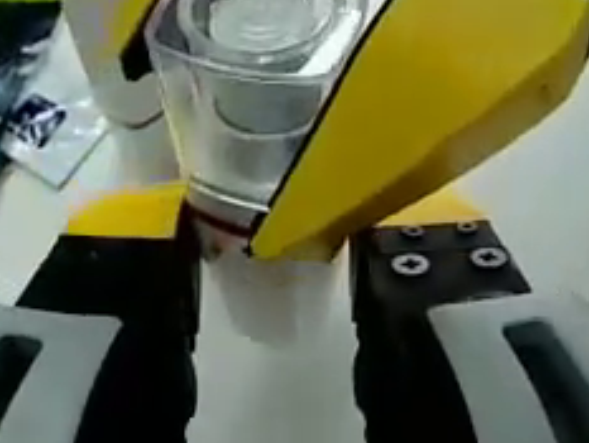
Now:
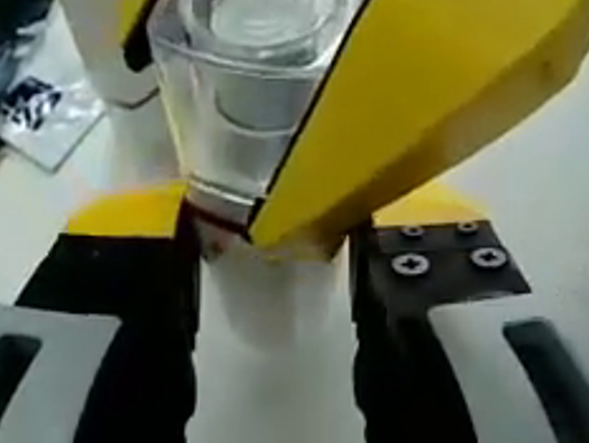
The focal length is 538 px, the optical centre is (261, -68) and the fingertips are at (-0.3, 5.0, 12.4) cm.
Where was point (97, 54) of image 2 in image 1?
[100, 68]
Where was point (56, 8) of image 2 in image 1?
[61, 26]
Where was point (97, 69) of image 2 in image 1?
[99, 84]
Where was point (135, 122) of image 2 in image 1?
[140, 140]
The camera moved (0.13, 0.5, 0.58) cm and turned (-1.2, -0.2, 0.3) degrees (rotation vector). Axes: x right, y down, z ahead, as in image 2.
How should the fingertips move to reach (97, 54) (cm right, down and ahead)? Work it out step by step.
Match in image 1: (100, 68)
Lens distortion: small
With the camera's turn undone = (100, 68) rotated by (1.2, 0.2, -0.3) degrees = (104, 57)
Disparity in x = 104 − 97 = 7 px, too small to triangulate
Estimated depth ≈ 15.6 cm
Right of the camera ≈ -5.0 cm
Down from the camera ≈ 3.7 cm
From the fingertips = (right, down, depth) − fingertips = (-5.0, 3.7, 15.6) − (-0.3, 5.0, 12.4) = (-4.7, -1.3, 3.2) cm
Between the fingers? no
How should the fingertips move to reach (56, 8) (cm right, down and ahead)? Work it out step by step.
Match in image 1: (61, 26)
Lens distortion: too large to triangulate
Estimated depth ≈ 25.1 cm
Right of the camera ≈ -10.1 cm
Down from the camera ≈ 3.8 cm
From the fingertips = (right, down, depth) − fingertips = (-10.1, 3.8, 25.1) − (-0.3, 5.0, 12.4) = (-9.8, -1.2, 12.7) cm
Between the fingers? no
